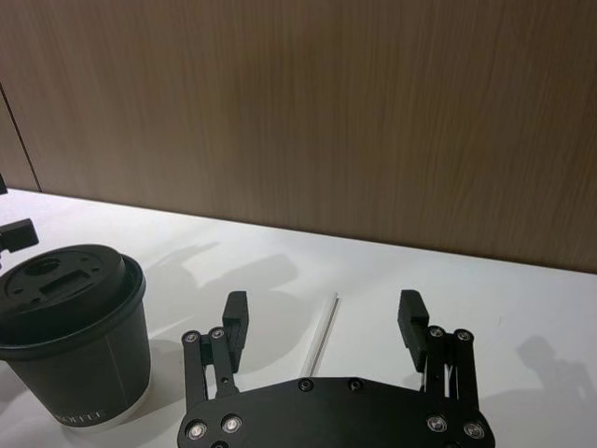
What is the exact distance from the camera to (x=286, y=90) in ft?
1.30

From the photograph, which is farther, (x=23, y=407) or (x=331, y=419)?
(x=23, y=407)

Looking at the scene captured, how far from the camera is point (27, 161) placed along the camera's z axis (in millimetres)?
581

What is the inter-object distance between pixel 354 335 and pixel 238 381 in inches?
4.17

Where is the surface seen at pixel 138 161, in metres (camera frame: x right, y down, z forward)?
(-0.225, -0.086, 0.509)

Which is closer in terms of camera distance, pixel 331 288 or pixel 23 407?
pixel 23 407

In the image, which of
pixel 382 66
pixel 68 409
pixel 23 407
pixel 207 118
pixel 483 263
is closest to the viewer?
pixel 68 409

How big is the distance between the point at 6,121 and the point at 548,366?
74.4cm

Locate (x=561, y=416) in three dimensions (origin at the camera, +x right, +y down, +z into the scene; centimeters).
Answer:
(18.2, 13.5, 25.4)

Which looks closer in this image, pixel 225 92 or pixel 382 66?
pixel 382 66

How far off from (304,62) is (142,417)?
1.131ft

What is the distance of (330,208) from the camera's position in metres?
0.45

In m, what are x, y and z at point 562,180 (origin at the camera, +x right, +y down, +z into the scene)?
(0.252, -0.042, 0.350)

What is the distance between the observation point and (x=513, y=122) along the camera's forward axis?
339 mm

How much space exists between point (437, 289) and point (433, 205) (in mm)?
93

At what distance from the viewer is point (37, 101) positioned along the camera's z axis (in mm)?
513

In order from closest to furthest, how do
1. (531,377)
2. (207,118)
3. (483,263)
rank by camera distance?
1. (531,377)
2. (483,263)
3. (207,118)

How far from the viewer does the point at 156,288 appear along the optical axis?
1.240ft

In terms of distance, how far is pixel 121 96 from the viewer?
1.526 feet

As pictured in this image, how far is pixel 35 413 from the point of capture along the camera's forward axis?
25.5cm

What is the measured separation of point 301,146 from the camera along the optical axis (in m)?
0.42

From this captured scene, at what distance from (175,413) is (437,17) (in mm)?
384

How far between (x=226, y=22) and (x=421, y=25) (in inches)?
7.73
